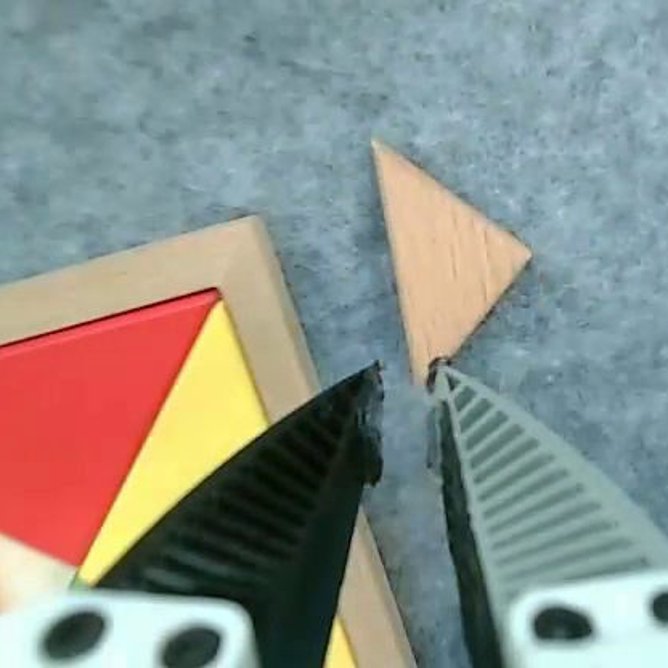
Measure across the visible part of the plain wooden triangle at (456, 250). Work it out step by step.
Actual span ≈ 2.3 cm
Edges: (393, 262), (517, 240)
Apparent span = √((517 − 393)² + (262 − 240)²) = 126 px
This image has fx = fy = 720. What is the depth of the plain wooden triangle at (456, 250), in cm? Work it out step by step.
Depth = focal length × actual span ÷ apparent span = 720 × 2.3 ÷ 126 = 13.1 cm
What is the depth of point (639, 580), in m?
0.077
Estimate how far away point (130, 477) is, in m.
0.143
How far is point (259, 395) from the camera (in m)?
0.138
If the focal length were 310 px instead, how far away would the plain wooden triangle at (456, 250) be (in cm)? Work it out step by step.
Depth = focal length × actual span ÷ apparent span = 310 × 2.3 ÷ 126 = 5.7 cm
